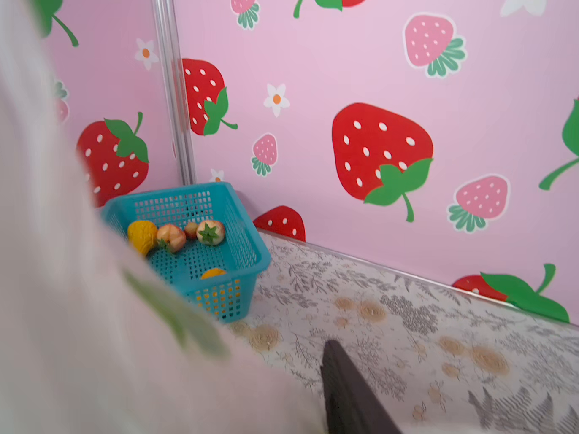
The spot at (465, 196) nearer to the lens than the basket seen at (216, 296)? (yes/no)
Answer: No.
The spot at (436, 72) nearer to the lens than the spot at (165, 19)? (yes/no)
Answer: Yes.
Need depth of the spot at (33, 10) from the camera. Use inches.
Answer: 16.2
Depth to the spot at (574, 230), please. Use inches.
Answer: 17.3
Depth to the spot at (263, 313), please. Use inches.
Answer: 18.1
depth from camera for the spot at (353, 13)
Use inches.
Answer: 18.1
How far apart, point to point, are the spot at (165, 19) and the basket seen at (216, 296), in inches?
Answer: 23.7
